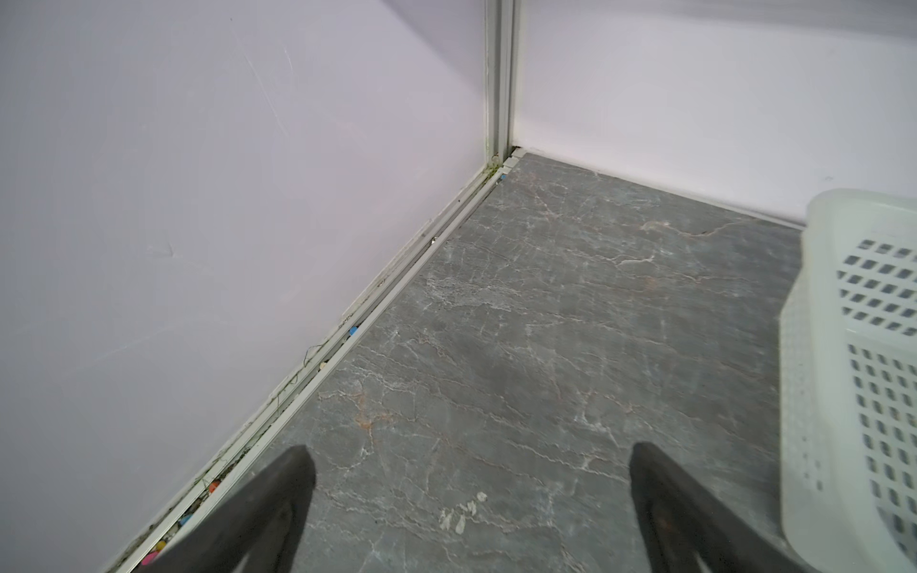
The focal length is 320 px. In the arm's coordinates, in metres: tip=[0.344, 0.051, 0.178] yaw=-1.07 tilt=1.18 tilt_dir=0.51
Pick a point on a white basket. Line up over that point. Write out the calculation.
White basket: at (845, 239)
Going straight down, the gripper lands at: (469, 534)
Gap right in the picture ≈ 0.296 m
Gap up in the picture ≈ 0.160 m
Picture right, in the arm's axes = (cos(yaw), sin(yaw)) = (cos(-1.07), sin(-1.07)) = (0.480, -0.877)
Picture up, in the arm's axes = (-sin(yaw), cos(yaw)) = (0.877, 0.480)
Move = gap right × picture right + gap up × picture up = 0.296 × (0.480, -0.877) + 0.160 × (0.877, 0.480) = (0.282, -0.183) m
Target = tip + move = (0.344, 0.051) + (0.282, -0.183) = (0.626, -0.132) m
Distance to move = √(0.282² + (-0.183)²) = 0.336 m
Lined up before moving (within 0.02 m)? 0.336 ≥ 0.02, so no
